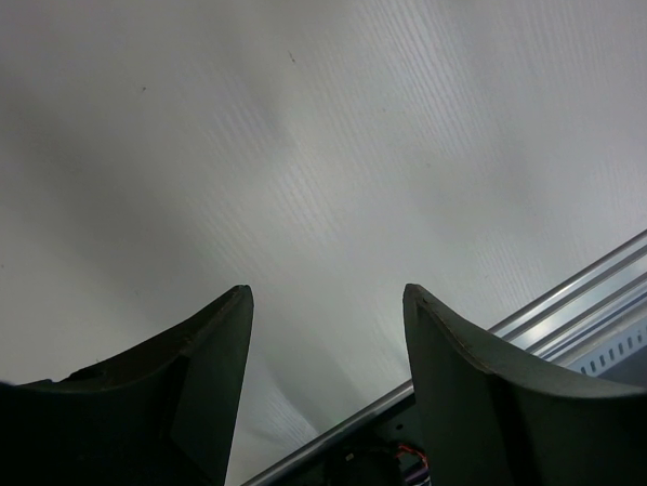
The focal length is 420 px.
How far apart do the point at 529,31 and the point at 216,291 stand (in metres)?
0.271

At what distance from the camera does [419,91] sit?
27.2cm

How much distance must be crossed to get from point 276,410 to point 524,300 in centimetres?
23.2

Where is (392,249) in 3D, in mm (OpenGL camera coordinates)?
(51, -5, -313)

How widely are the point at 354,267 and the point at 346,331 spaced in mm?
56

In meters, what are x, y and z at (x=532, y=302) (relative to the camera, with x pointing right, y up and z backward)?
(0.186, -0.053, -0.373)

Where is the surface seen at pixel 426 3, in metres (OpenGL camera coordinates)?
(0.062, 0.144, -0.252)

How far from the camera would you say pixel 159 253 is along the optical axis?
273 millimetres

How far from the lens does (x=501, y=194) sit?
0.318 meters

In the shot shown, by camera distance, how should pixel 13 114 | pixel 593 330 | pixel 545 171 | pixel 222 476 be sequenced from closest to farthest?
pixel 222 476
pixel 13 114
pixel 545 171
pixel 593 330

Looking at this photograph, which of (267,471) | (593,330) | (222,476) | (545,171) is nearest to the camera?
(222,476)

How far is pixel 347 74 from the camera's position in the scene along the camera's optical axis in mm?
257

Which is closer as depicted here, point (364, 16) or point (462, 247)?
point (364, 16)

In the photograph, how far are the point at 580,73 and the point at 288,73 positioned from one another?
208 mm

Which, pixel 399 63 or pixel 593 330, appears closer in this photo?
pixel 399 63

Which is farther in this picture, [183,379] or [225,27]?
[225,27]

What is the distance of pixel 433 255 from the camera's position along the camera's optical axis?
0.324m

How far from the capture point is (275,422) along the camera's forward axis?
0.353 metres

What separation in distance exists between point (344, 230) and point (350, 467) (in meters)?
0.212

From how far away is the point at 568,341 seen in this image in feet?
1.311

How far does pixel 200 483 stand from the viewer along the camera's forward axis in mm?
92

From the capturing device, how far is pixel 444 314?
0.111 meters

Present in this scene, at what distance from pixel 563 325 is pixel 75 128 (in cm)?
42.0
